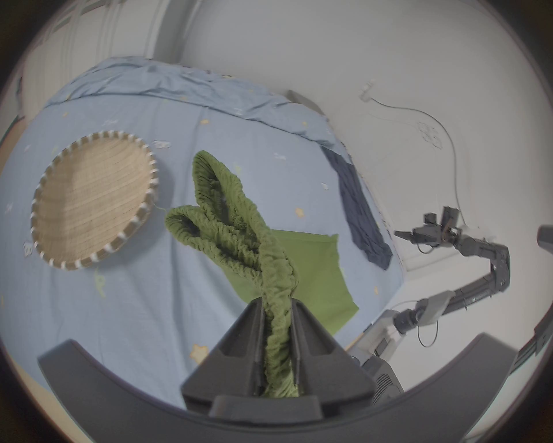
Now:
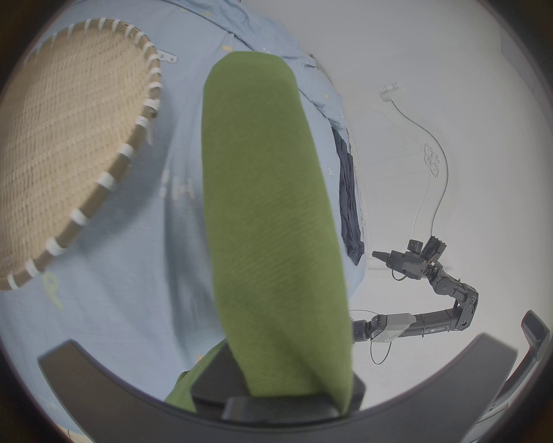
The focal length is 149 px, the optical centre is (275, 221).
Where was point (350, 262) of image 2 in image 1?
[376, 267]
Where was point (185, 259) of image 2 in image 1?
[185, 268]
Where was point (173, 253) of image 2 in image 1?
[177, 264]
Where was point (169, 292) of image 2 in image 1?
[173, 289]
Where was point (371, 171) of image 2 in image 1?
[378, 172]
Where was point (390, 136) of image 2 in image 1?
[383, 131]
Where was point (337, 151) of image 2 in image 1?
[332, 166]
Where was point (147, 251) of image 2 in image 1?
[160, 263]
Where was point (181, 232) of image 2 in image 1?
[182, 250]
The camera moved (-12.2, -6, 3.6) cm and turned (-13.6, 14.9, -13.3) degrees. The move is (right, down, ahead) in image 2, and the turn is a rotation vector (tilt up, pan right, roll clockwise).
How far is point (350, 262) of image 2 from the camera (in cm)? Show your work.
In image 1: (376, 267)
Lens distortion: too large to triangulate
Depth by eye ≈ 64.2 cm
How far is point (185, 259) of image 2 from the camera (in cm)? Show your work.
In image 1: (185, 268)
Lens distortion: too large to triangulate
Depth by eye ≈ 15.9 cm
